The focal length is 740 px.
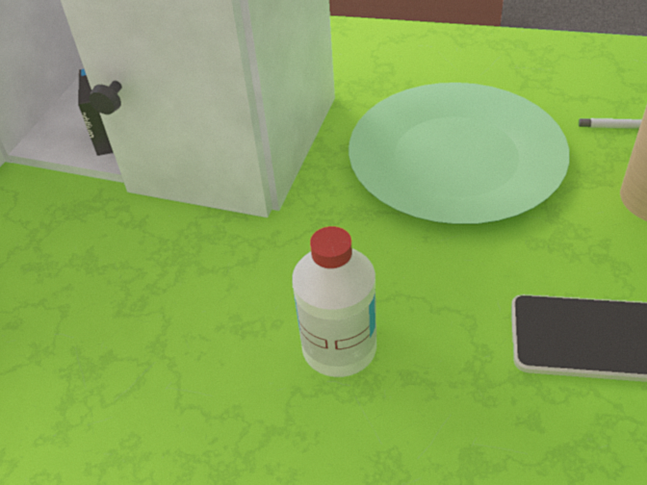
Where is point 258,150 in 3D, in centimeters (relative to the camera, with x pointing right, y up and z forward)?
(-5.9, 8.3, 67.2)

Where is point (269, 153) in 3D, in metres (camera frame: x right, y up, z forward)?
(-0.050, 0.082, 0.686)

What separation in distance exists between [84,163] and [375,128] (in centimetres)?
31.4

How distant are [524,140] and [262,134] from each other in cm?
28.4

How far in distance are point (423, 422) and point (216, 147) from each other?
30.5cm

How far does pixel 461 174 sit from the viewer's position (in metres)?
0.752

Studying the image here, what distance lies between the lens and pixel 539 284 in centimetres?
65.5

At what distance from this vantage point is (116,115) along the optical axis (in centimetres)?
69.0

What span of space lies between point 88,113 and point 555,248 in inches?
18.82

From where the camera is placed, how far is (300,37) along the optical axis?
2.321 ft

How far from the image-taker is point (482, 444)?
21.89 inches

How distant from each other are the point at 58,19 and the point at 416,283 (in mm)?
519

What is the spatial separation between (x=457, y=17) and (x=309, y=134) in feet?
4.822

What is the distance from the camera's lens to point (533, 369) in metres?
0.589

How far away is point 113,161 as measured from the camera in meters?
0.791

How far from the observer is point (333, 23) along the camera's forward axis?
97.1cm

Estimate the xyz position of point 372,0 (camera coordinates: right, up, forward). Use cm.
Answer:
(13.9, 69.2, 213.0)

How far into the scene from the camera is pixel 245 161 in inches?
26.83
